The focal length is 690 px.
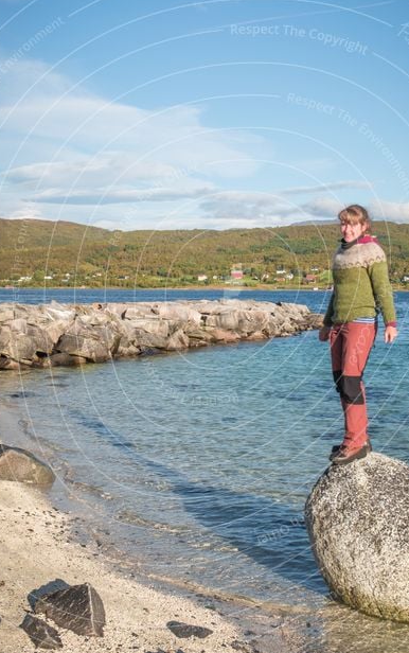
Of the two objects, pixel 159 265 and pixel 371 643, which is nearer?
pixel 371 643

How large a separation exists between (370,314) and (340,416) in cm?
1725

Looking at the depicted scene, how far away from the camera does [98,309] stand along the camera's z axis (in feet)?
176

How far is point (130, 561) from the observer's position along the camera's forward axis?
1130 centimetres

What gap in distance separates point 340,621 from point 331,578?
608 millimetres

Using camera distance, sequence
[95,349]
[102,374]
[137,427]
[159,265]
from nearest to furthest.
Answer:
[137,427] < [102,374] < [95,349] < [159,265]

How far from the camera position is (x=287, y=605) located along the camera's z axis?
975cm

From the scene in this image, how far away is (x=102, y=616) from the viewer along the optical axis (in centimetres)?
841

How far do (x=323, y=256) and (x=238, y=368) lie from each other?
11.5 meters

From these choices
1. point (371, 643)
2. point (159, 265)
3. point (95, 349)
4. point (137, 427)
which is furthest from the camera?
point (159, 265)

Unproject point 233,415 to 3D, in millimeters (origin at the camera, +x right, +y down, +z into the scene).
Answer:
(1114, 3373, 26235)

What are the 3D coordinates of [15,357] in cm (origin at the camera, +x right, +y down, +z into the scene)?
(-1098, 182, 4053)

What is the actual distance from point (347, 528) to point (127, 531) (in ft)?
16.4

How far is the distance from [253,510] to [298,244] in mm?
41041

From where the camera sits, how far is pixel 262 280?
61.9 m

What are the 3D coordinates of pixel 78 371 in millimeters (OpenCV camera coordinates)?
(-7311, 2627, 40508)

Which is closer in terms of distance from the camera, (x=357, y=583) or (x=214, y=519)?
(x=357, y=583)

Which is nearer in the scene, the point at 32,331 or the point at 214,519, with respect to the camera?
the point at 214,519

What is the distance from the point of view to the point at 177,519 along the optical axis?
1361 centimetres

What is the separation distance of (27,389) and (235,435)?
1318 cm

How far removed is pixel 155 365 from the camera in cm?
4469

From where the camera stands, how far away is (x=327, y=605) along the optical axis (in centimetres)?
964

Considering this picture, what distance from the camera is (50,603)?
28.0ft
